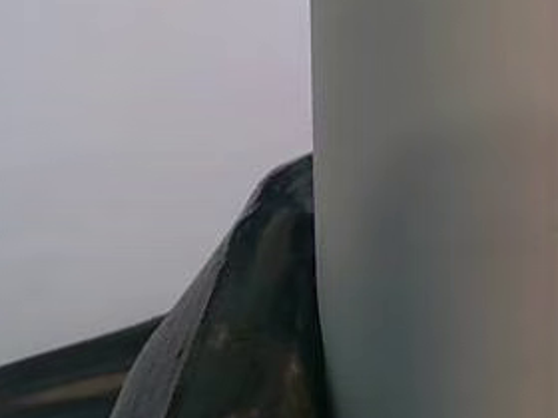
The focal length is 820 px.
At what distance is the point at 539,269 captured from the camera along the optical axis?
54 millimetres

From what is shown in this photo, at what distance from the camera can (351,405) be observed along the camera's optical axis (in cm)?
6.3

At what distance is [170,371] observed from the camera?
0.203 feet

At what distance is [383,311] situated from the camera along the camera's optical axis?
0.197ft

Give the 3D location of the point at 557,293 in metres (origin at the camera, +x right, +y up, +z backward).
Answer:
(0.019, -0.006, -0.054)

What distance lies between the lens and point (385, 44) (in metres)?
0.06

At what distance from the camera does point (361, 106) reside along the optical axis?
0.06 m

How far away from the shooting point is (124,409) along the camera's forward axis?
0.06 metres

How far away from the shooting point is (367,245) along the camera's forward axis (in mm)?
60

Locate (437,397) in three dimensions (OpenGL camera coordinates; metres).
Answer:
(0.011, -0.014, -0.058)

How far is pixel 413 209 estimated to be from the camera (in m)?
0.06

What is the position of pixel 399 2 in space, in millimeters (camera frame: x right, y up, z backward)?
(8, 15, -56)
